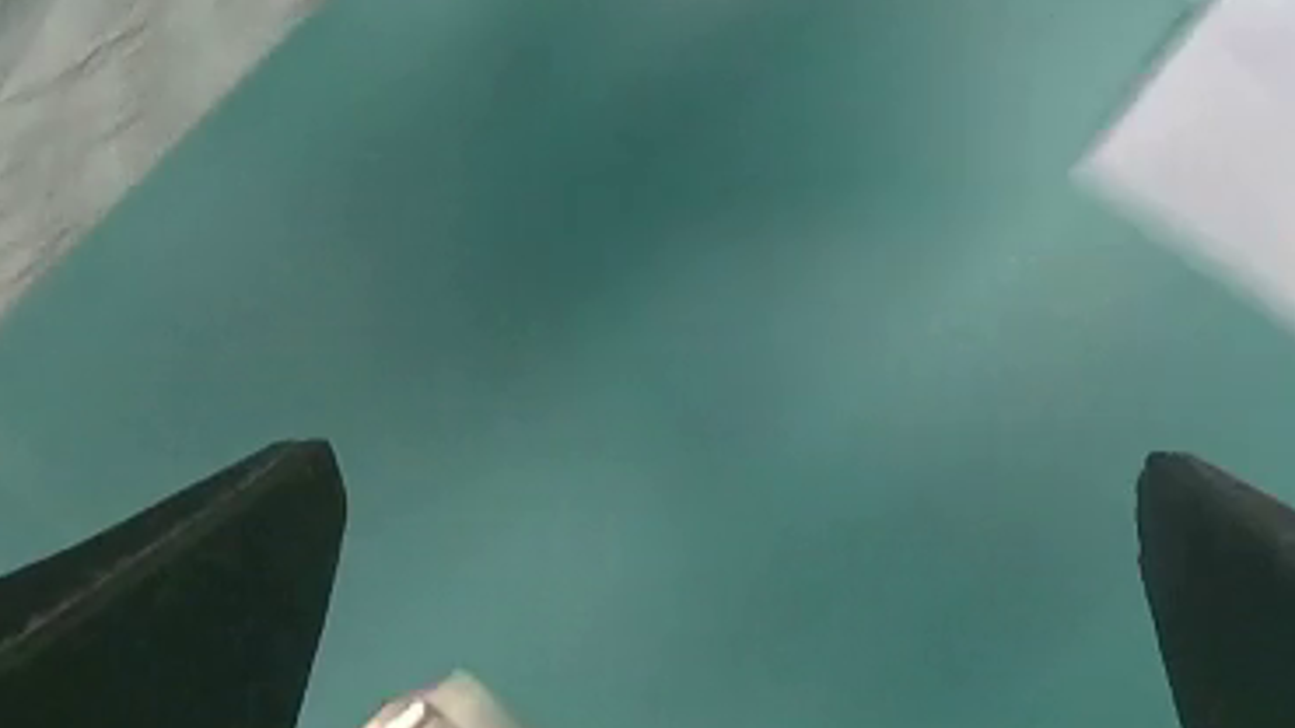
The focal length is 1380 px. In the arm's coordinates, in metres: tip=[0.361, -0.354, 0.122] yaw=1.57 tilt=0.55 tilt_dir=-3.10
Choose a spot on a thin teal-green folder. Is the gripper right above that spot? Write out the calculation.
Thin teal-green folder: pixel (652, 229)
Going straight down, the gripper lands at: (757, 233)
Error right in the picture ≈ -0.018 m
Error up in the picture ≈ 0.001 m
Picture right, in the arm's axes = (cos(yaw), sin(yaw)) = (cos(1.57), sin(1.57)) = (0.001, 1.000)
Picture up, in the arm's axes = (-sin(yaw), cos(yaw)) = (-1.000, 0.001)
Move = error right × picture right + error up × picture up = -0.018 × (0.001, 1.000) + 0.001 × (-1.000, 0.001) = (-0.001, -0.018) m
Goal = tip + move = (0.361, -0.354) + (-0.001, -0.018) = (0.360, -0.372) m
Length of the move = √((-0.001)² + (-0.018)²) = 0.018 m
Lined up (within 0.02 m)? 0.018 < 0.02, so yes
